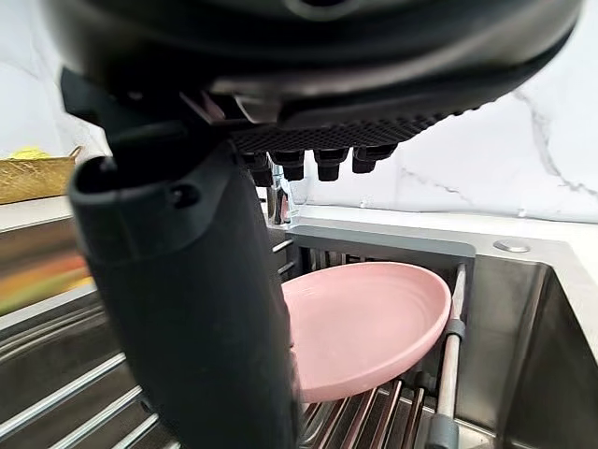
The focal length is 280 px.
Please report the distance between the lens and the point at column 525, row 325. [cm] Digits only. 25.3
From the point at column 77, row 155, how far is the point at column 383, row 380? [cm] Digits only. 109.9
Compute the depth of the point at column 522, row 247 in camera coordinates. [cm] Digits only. 28.1
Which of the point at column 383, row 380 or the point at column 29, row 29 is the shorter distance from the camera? point at column 383, row 380
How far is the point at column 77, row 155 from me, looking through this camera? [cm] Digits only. 88.5
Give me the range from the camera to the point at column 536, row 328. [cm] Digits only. 24.4
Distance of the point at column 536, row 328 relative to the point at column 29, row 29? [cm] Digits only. 135.0
